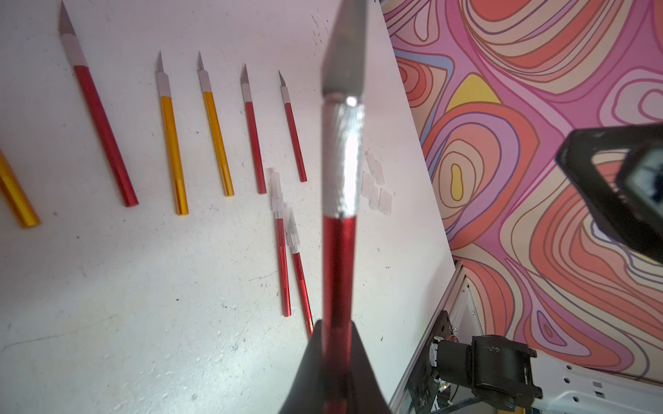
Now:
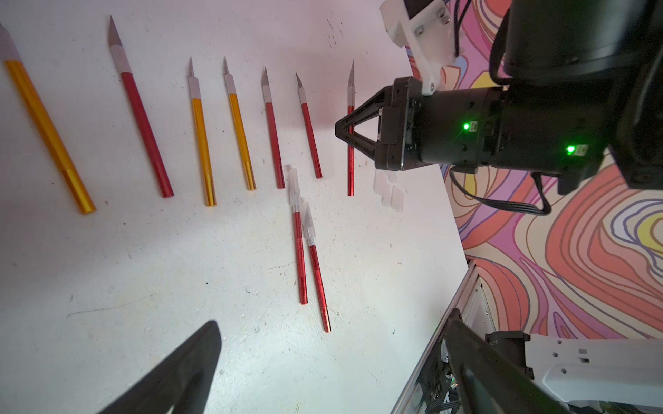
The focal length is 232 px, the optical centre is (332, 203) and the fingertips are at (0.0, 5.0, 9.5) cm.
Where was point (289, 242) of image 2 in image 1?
[270, 251]
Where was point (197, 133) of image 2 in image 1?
[166, 134]
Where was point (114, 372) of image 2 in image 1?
[63, 409]
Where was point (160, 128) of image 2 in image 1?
[123, 129]
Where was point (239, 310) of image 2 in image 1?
[214, 327]
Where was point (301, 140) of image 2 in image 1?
[284, 141]
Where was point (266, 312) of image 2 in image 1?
[245, 327]
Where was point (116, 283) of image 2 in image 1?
[66, 306]
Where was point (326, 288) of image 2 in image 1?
[311, 298]
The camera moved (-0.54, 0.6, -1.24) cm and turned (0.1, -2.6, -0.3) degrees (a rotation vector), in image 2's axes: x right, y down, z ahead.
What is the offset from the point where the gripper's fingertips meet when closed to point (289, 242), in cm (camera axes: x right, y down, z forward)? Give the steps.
Same point in image 1: (270, 251)
Lens distortion: small
With the camera's turn undone = (270, 251) rotated by (-0.1, 2.6, 0.3) degrees = (281, 251)
Disparity in y = 251 - 242 = 9 px, too small to triangulate
Depth by eye ≈ 25.5 cm
Right of the camera ≈ -4.8 cm
Down from the camera ≈ 4.0 cm
Offset = (right, down, depth) - fingertips = (-4.8, 4.0, 25.5) - (0.0, 5.0, 9.5) = (-4.8, -1.0, 16.0) cm
Between the fingers? no
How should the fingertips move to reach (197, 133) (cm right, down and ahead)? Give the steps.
Same point in image 1: (166, 134)
Lens distortion: small
With the camera's turn undone = (166, 134) rotated by (-0.1, 2.6, 0.3) degrees = (182, 136)
Disparity in x = 182 - 197 = -15 px
Pixels from centre = 182 - 332 = -150 px
Depth = (focal length * move right - pixels from centre * move ahead) / disparity = (232 * (-0.54) - (-150) * (-1.24)) / (-15) = (-125.28 - 186) / (-15) = -311.28 / (-15) = 20.8 cm
Right of the camera ≈ -12.2 cm
Down from the camera ≈ -5.9 cm
Offset = (right, down, depth) - fingertips = (-12.2, -5.9, 20.8) - (0.0, 5.0, 9.5) = (-12.2, -10.9, 11.3) cm
Between the fingers? no
